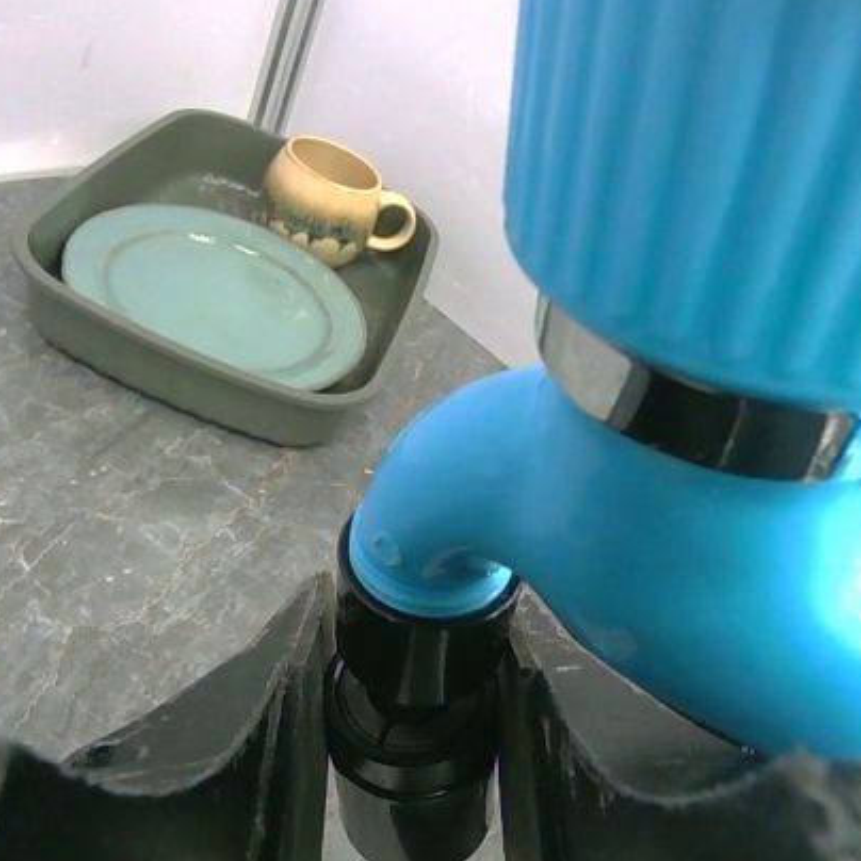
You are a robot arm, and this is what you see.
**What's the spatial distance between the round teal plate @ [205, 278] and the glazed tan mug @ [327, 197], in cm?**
about 12.3cm

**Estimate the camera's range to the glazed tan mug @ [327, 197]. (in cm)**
about 67.1cm

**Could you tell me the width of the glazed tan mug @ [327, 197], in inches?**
about 5.3in

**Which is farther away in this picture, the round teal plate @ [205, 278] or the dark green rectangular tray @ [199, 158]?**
the dark green rectangular tray

